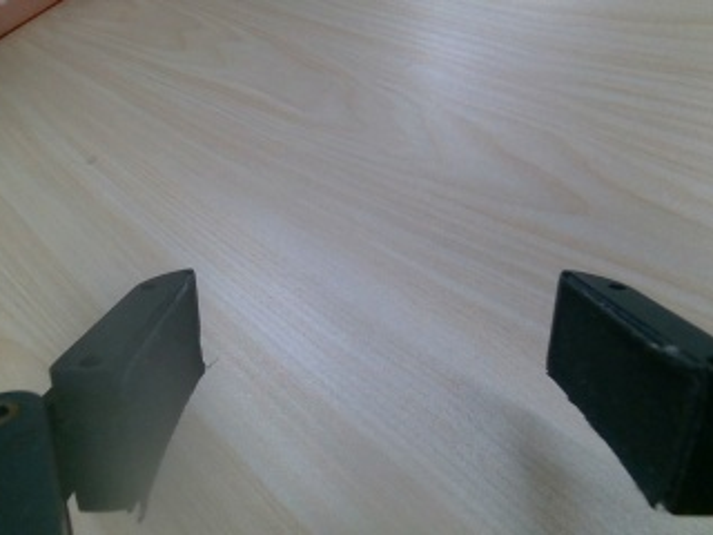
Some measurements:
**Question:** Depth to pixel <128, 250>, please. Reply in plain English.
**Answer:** Roughly 20 centimeters from the viewpoint.

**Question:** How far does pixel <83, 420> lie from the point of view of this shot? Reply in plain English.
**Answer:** The depth is 6 centimeters.

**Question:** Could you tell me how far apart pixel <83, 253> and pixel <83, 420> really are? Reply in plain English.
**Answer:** Estimated: 16 centimeters.

